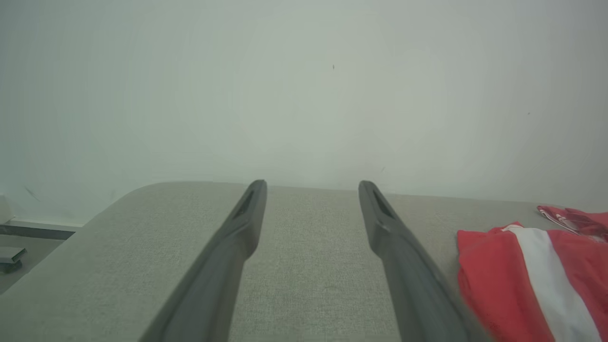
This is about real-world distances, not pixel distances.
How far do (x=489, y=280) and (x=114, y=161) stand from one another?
843 millimetres

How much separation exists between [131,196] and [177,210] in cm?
12.7

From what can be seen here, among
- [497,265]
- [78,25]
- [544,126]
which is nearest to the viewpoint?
[497,265]

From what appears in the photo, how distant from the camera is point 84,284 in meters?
0.25

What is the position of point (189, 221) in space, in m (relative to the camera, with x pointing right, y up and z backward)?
(-0.177, -0.064, -0.356)

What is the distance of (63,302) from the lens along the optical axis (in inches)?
8.95

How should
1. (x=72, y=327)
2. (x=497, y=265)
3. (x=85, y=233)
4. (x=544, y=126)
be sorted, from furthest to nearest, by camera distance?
(x=544, y=126) > (x=85, y=233) > (x=497, y=265) > (x=72, y=327)

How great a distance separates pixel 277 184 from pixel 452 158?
0.52 metres

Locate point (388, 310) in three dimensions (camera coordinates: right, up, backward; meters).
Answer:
(0.090, -0.139, -0.241)

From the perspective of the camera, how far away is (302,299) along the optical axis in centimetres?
24.8

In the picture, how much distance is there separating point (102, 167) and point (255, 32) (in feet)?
1.84

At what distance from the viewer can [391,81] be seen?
57.7 cm

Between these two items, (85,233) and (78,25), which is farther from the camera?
(78,25)

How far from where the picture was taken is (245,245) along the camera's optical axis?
0.09m

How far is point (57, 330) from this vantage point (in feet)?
0.66

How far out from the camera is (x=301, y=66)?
0.56 metres

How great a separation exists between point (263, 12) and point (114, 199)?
666 millimetres

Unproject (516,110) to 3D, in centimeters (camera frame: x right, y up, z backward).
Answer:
(59.5, 19.3, -62.0)

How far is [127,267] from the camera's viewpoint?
0.27 metres

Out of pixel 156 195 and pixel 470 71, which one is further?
pixel 470 71

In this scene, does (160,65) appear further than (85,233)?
Yes

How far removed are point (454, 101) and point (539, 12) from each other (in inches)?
10.91

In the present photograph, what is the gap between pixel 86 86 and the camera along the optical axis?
1.794 ft
